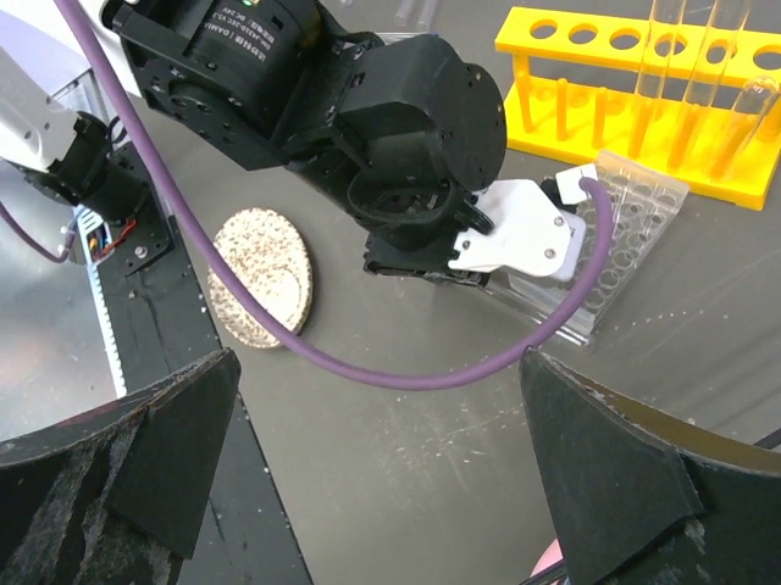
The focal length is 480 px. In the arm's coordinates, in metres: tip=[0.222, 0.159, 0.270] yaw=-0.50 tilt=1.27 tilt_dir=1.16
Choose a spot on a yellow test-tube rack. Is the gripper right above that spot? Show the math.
Yellow test-tube rack: at (565, 121)
Going straight down, the gripper lands at: (474, 439)
Error right in the picture ≈ 0.102 m
Error up in the picture ≈ 0.262 m
Picture right, in the arm's axes = (cos(yaw), sin(yaw)) = (cos(-0.50), sin(-0.50)) = (0.878, -0.479)
Picture up, in the arm's axes = (-sin(yaw), cos(yaw)) = (0.479, 0.878)
Move = error right · picture right + error up · picture up = 0.102 · (0.878, -0.479) + 0.262 · (0.479, 0.878) = (0.215, 0.181) m
Target = tip + move = (0.222, 0.159) + (0.215, 0.181) = (0.437, 0.340) m
Length of the move = √(0.215² + 0.181²) = 0.281 m
Lined up (within 0.02 m)? 0.281 ≥ 0.02, so no
